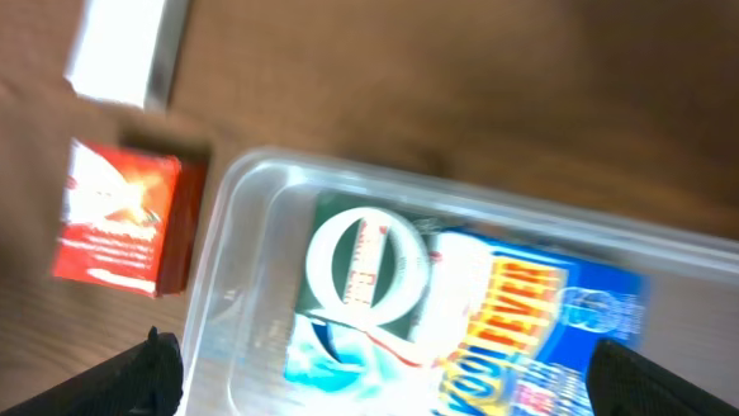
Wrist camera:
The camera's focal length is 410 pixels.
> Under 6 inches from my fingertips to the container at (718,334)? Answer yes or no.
no
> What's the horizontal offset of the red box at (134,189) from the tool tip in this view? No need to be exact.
6 inches left
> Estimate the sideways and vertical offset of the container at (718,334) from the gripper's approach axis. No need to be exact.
7 inches right, 3 inches down
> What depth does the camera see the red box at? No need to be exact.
10 inches
